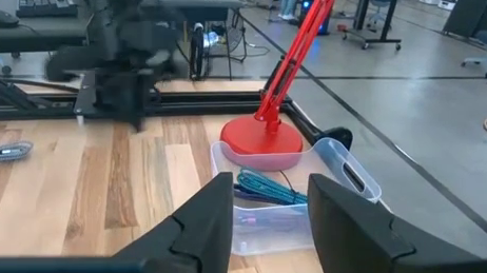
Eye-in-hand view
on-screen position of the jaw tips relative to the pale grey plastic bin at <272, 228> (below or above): above
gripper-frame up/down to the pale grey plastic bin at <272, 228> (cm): down 18.4
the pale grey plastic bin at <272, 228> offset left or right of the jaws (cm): right 2.6
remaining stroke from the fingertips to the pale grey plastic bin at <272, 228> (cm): 22.3
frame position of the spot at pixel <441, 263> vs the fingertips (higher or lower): lower
